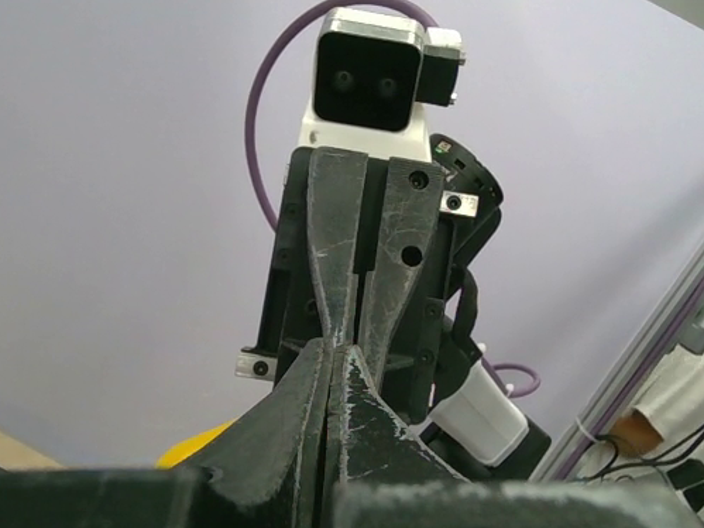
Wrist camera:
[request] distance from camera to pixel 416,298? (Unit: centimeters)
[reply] Estimated at 23.3 cm.
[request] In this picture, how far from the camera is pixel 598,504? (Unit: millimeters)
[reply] Close to 33 mm.
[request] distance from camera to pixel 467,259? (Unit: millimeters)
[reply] That's 360 mm.
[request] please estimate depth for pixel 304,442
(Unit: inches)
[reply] The depth is 3.4 in.
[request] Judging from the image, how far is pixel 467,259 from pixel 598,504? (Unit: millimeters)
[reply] It comes to 333 mm.
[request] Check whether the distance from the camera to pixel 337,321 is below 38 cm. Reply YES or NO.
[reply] YES
